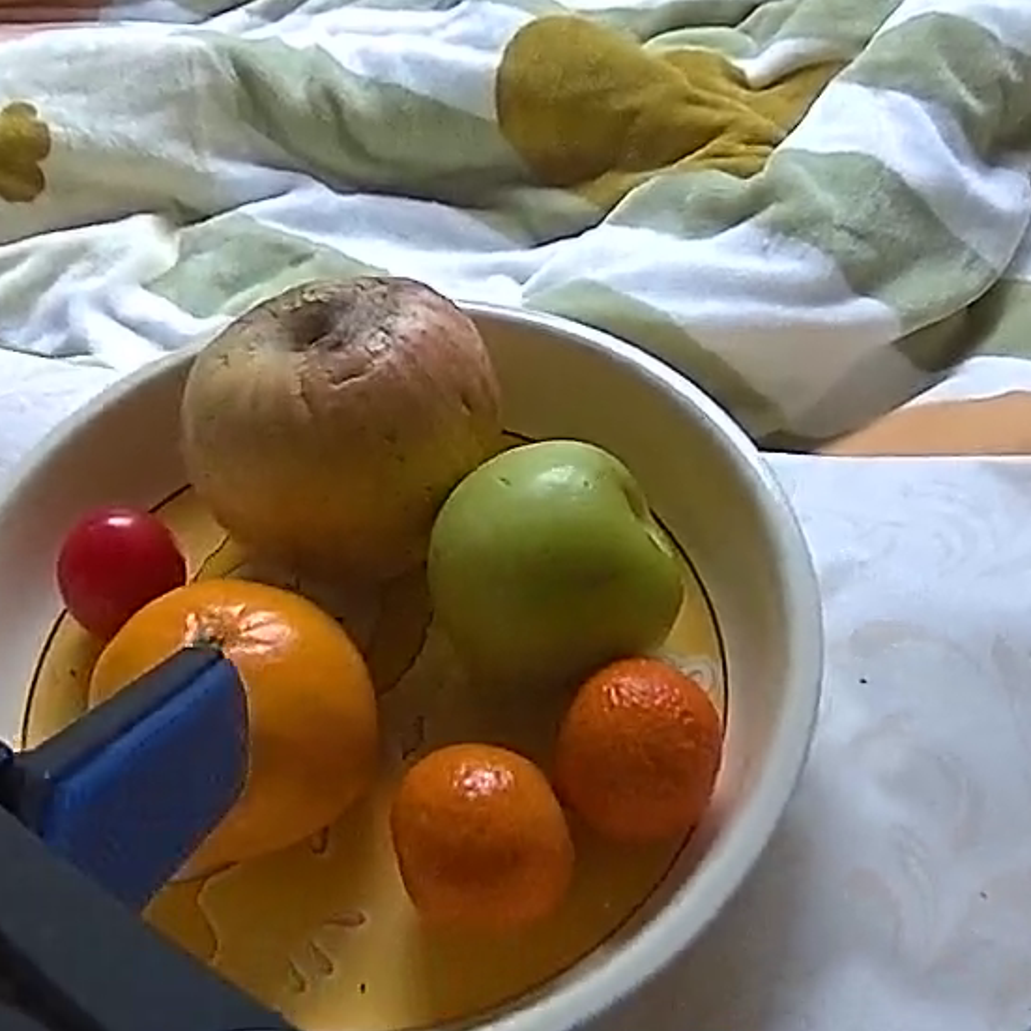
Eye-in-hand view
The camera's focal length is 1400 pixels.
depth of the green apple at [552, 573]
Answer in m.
About 0.264 meters
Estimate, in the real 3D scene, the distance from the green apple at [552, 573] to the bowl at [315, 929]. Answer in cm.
About 8.7 centimeters
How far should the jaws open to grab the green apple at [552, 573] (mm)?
About 48 millimeters
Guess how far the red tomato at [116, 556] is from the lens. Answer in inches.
About 11.4 inches
